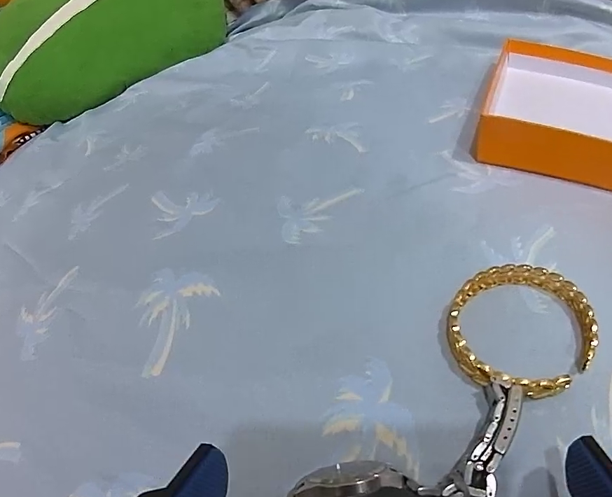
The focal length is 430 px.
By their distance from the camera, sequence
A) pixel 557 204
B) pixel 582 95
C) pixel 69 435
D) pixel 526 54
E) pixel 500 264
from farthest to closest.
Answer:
pixel 526 54 > pixel 582 95 > pixel 557 204 > pixel 500 264 > pixel 69 435

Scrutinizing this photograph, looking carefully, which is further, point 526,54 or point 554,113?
point 526,54

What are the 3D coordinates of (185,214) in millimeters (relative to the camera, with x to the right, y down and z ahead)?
(-69, -21, 239)

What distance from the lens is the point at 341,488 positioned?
0.096m

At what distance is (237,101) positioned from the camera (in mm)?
369

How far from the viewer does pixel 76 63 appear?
1.475ft

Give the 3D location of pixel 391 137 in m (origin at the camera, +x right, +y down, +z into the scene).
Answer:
(0.053, -0.073, 0.272)

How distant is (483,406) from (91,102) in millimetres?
533

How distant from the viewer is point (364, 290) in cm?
17.1

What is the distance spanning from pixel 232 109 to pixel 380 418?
29.9 cm

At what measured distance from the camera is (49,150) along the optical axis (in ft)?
1.316

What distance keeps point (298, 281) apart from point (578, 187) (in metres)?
0.165

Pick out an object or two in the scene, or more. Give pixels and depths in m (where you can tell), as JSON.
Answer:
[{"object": "gold bracelet", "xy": [524, 329]}, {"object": "silver watch", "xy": [380, 486], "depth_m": 0.096}, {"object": "green cushion", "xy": [99, 31], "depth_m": 0.457}]

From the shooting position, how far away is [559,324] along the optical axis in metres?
0.142

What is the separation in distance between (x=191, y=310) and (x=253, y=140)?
15.7 centimetres

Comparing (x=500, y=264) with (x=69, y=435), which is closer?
(x=69, y=435)

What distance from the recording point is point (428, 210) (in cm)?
20.6

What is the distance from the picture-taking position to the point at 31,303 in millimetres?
211
